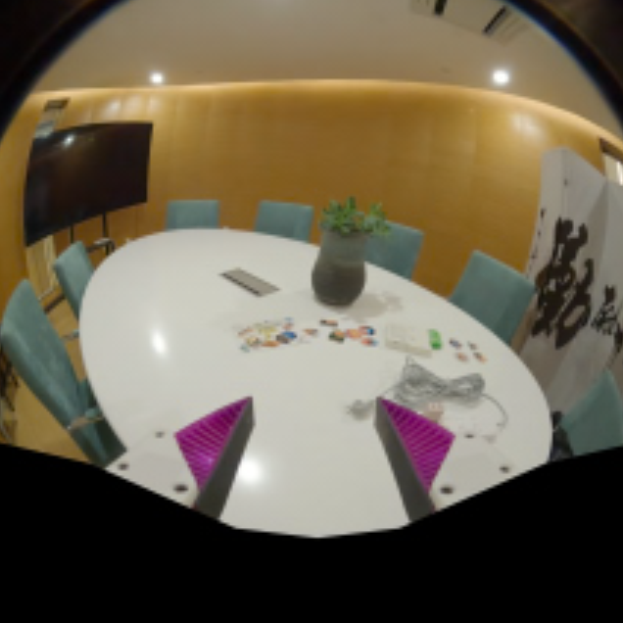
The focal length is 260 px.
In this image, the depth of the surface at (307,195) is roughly 315 cm.
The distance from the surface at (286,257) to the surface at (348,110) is 251 cm.
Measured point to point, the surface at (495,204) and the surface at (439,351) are 217 cm apart.
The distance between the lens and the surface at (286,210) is 198 cm.
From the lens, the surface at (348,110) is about 246 cm away.
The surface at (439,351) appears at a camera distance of 77 cm.
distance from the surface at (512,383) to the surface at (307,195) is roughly 316 cm
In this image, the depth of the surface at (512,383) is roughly 62 cm.
